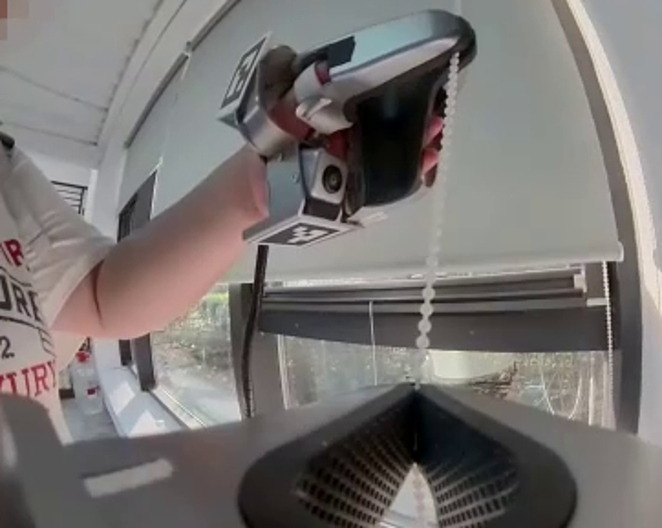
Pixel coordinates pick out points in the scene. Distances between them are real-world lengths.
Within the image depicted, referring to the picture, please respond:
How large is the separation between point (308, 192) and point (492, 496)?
0.167 m

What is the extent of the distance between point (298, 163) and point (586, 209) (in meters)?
0.363

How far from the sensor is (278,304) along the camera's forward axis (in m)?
0.750

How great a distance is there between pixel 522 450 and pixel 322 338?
0.603 meters

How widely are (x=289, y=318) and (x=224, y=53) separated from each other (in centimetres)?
114.7

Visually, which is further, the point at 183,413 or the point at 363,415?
the point at 183,413

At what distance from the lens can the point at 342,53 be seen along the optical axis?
13.7 centimetres

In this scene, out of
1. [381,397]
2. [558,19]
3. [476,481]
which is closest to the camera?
[476,481]

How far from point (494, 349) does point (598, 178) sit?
0.314m

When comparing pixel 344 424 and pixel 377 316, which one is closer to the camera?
pixel 344 424

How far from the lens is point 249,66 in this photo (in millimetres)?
177

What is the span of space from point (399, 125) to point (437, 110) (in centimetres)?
2.7

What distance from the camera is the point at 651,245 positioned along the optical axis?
0.573ft

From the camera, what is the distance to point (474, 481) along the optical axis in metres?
0.065

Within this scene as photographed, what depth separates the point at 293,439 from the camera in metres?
0.070

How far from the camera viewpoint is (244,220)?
0.238 metres

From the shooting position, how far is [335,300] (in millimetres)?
610

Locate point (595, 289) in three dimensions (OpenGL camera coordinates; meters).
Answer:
(0.362, -0.042, -0.270)

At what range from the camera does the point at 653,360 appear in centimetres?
17.1

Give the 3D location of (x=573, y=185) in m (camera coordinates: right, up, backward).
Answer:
(0.317, 0.108, -0.266)

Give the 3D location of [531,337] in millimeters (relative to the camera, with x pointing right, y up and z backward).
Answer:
(298, -120, -341)

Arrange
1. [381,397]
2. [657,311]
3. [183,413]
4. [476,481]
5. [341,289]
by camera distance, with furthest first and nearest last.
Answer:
1. [183,413]
2. [341,289]
3. [657,311]
4. [381,397]
5. [476,481]

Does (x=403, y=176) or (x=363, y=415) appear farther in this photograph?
(x=403, y=176)
